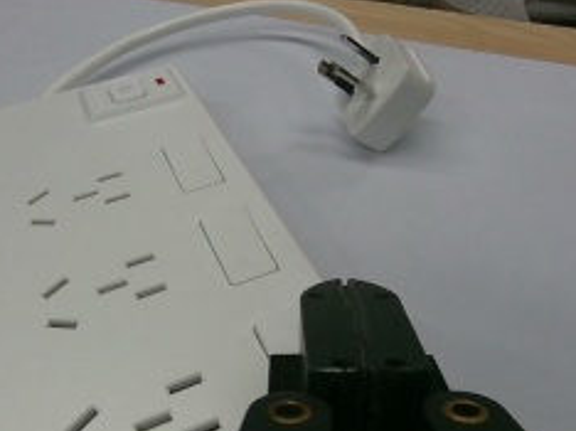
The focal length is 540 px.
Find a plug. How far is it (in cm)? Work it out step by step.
Location: (390, 89)
Edges: (343, 116), (410, 48)
Size in pixels = √((410 − 343)² + (116 − 48)²) = 95 px
Real size ≈ 3.5 cm
Distance = focal length × real size ÷ size in pixels = 540 × 3.5 ÷ 95 = 19.9 cm
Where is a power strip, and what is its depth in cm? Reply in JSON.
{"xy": [146, 272], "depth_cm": 14.4}
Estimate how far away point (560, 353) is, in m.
0.148
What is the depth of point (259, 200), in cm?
16.1
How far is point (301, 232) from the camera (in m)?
0.187
